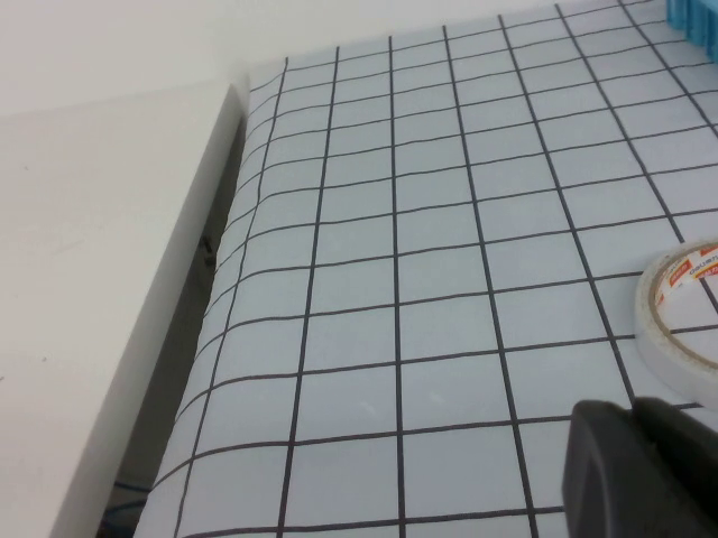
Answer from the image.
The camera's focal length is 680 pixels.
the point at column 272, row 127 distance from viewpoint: 51.3 centimeters
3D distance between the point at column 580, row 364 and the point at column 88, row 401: 23.4 centimeters
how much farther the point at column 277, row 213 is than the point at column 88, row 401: 8.5 centimeters
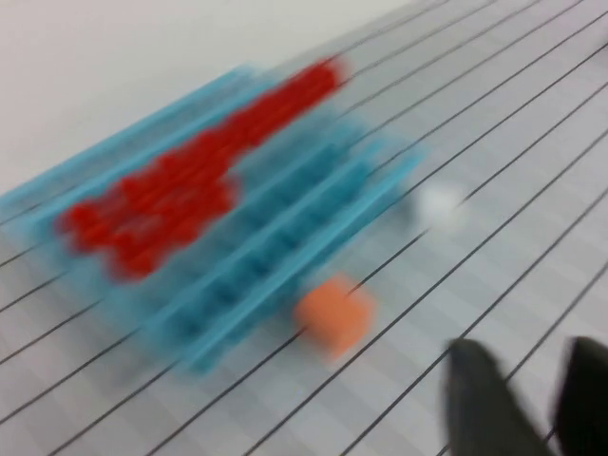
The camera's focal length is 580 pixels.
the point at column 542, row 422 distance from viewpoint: 36.4 centimeters
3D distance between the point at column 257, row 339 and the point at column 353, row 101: 31.1 centimeters
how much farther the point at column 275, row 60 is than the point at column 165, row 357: 25.5 centimeters
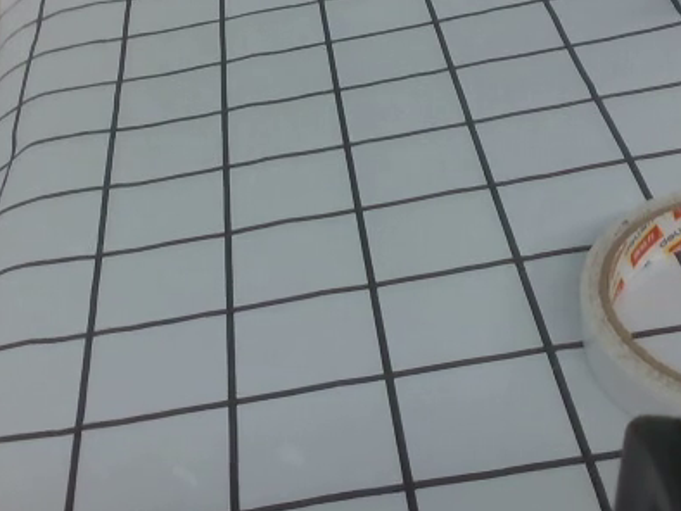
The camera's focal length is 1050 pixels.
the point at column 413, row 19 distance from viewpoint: 45.7 centimeters
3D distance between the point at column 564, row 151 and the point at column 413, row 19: 11.6 centimeters
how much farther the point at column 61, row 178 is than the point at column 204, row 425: 10.1 centimeters
